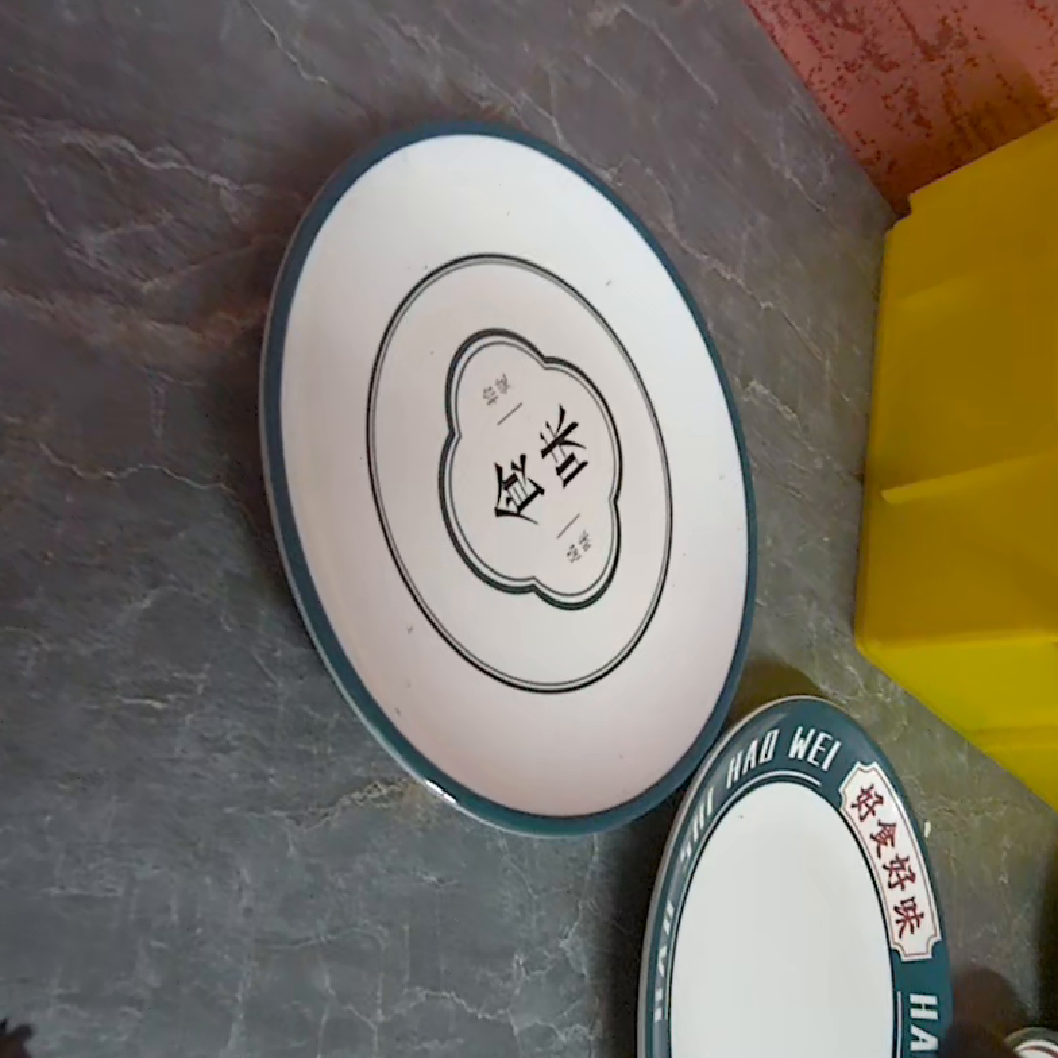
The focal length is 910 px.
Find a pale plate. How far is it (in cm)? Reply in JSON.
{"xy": [498, 414], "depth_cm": 25.7}
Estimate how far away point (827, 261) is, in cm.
41.3
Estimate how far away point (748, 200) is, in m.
0.376
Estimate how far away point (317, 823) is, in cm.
20.6
